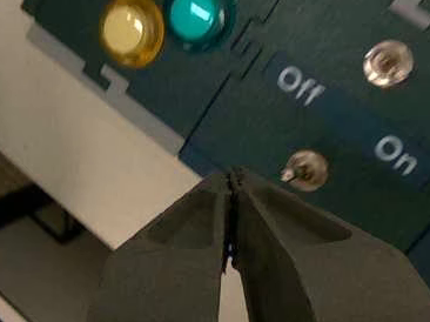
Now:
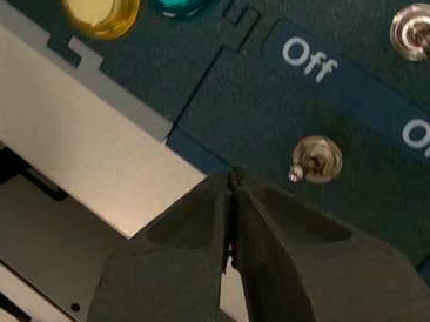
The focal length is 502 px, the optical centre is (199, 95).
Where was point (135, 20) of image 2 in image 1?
[159, 51]
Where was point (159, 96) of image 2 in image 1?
[174, 116]
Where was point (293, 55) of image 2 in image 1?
[287, 81]
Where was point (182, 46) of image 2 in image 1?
[196, 73]
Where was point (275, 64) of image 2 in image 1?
[273, 88]
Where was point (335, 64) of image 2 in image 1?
[322, 88]
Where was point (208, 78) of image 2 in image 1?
[217, 100]
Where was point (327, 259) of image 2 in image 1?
on the gripper
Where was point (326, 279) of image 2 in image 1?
on the gripper
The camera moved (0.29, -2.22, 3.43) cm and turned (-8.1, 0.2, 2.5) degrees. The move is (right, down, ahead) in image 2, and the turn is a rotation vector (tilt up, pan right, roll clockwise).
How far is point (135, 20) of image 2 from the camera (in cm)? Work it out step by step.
Same point in image 1: (159, 51)
Lens distortion: small
Corrected for the turn = (159, 51) rotated by (8.1, -0.2, -2.5) degrees = (153, -20)
Shift in y = -20 - 20 = -40 px
Pixels from centre = -20 - 95 = -115 px
Depth = (focal length * move down - pixels from centre * move ahead) / shift = (502 * (-2.22) - (-115) * 3.43) / (-40) = (-1114.44 - (-394.45)) / (-40) = -719.99 / (-40) = 18.0 cm
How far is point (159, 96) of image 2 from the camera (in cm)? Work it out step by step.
Same point in image 1: (174, 116)
Lens distortion: small
Corrected for the turn = (174, 116) rotated by (8.1, -0.2, -2.5) degrees = (172, 46)
Shift in y = 46 - 96 = -50 px
Pixels from centre = 46 - 95 = -49 px
Depth = (focal length * move down - pixels from centre * move ahead) / shift = (502 * (-2.22) - (-49) * 3.43) / (-50) = (-1114.44 - (-168.07)) / (-50) = -946.37 / (-50) = 18.9 cm
